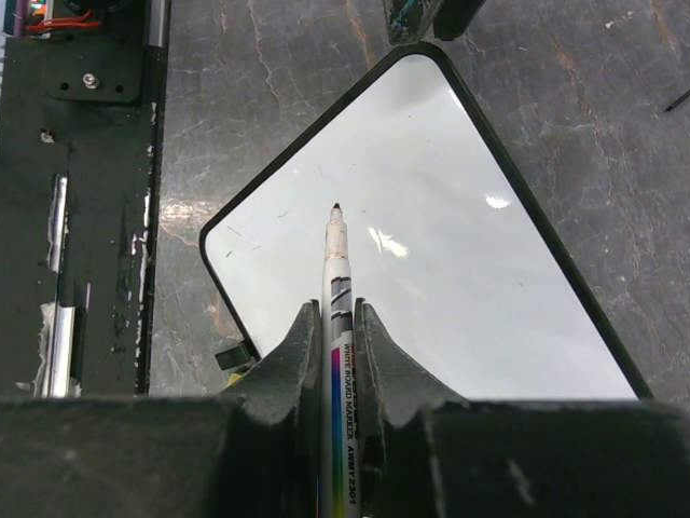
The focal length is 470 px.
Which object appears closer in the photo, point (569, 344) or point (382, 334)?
point (382, 334)

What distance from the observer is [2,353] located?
32.7cm

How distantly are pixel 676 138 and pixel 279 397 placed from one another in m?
0.46

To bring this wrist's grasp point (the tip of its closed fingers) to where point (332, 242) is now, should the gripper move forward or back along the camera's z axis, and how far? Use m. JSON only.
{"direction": "forward", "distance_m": 0.019}

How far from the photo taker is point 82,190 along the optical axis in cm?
34.8

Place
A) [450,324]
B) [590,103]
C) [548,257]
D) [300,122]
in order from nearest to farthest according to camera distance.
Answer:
[548,257] → [450,324] → [300,122] → [590,103]

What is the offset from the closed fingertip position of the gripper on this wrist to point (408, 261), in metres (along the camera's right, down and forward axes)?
(0.034, -0.016, 0.095)

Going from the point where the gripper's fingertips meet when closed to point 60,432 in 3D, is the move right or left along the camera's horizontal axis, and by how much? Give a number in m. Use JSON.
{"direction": "left", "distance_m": 0.019}

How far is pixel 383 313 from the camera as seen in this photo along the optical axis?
25.9cm

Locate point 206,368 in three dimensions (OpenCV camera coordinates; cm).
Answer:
(-10.2, 8.0, 34.1)

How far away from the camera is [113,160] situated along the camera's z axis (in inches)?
13.94

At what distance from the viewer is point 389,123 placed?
23.2 centimetres

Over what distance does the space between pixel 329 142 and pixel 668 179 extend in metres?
0.32

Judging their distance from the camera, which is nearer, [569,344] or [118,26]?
[569,344]

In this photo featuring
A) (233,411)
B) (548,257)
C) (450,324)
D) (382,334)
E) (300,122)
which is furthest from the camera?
(300,122)

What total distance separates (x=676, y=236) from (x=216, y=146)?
386 mm

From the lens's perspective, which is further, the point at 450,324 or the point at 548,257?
the point at 450,324

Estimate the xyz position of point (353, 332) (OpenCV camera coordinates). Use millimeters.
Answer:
(2, 18, 113)

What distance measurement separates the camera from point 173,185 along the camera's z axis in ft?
1.17

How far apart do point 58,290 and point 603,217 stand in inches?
16.90

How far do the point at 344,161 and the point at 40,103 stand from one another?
0.26 metres

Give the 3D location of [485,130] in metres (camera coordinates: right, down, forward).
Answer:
(0.063, -0.058, 0.209)

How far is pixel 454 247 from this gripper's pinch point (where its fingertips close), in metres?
0.10

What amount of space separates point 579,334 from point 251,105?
28.9 cm

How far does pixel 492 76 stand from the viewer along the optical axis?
393 millimetres

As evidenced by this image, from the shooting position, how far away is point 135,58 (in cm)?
35.7

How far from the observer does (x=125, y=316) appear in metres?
0.34
